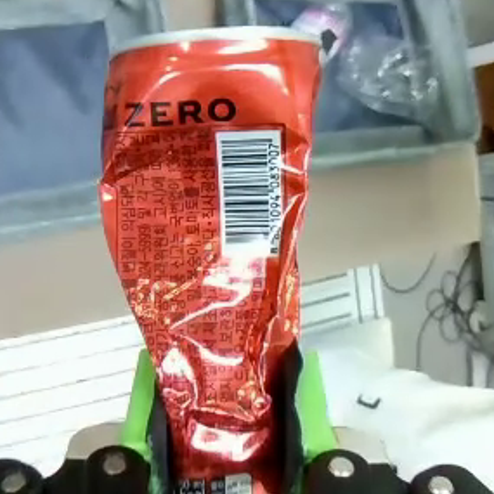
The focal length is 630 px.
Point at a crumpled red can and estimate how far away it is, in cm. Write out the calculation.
Location: (205, 281)
Opposite edges: (124, 292), (299, 299)
Apparent size = √((299 - 124)² + (299 - 292)²) = 175 px
Actual size ≈ 3.8 cm
Distance = focal length × actual size / apparent size = 630 × 3.8 / 175 = 13.7 cm
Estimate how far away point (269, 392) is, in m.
0.13
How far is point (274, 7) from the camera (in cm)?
66.6
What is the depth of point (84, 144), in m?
0.59
